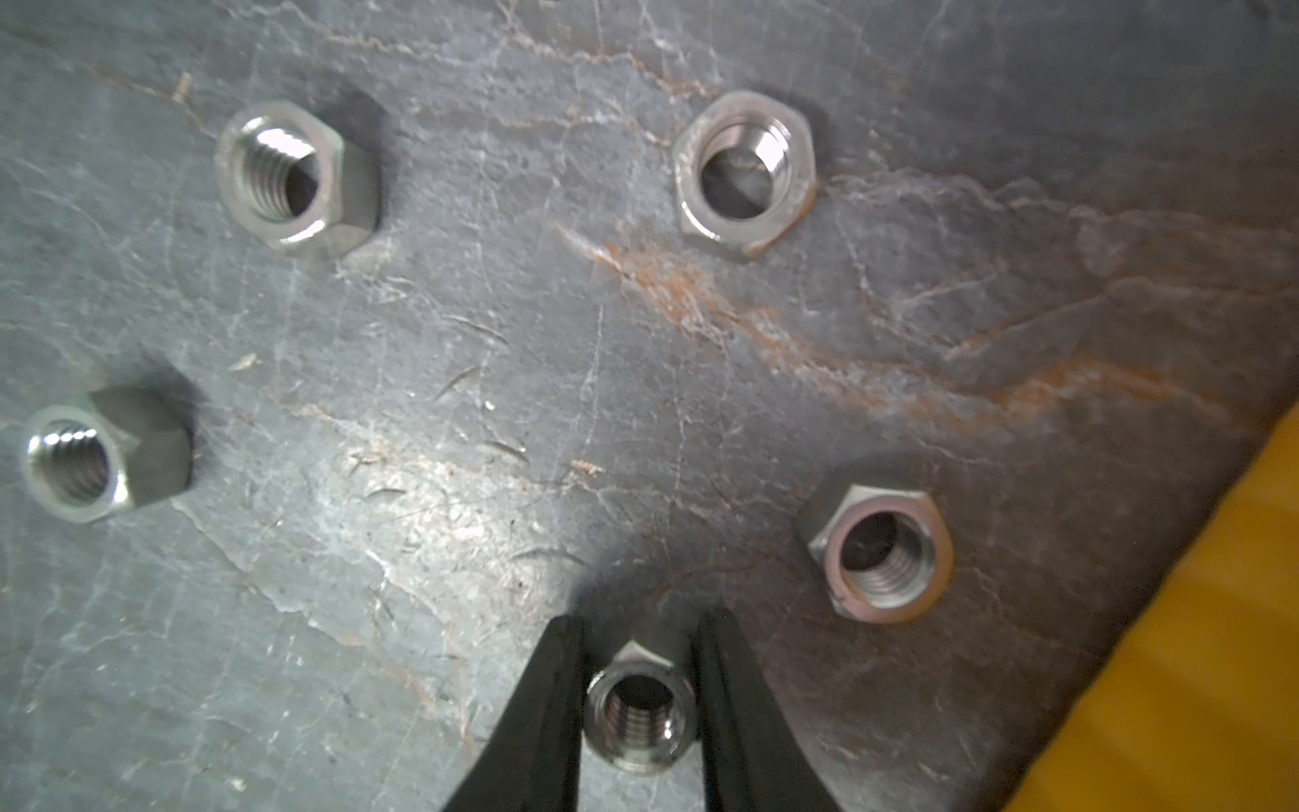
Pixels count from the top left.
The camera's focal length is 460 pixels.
Q: What's the small silver hexagonal metal nut at (877, 536)'s width?
A: 0.9 in
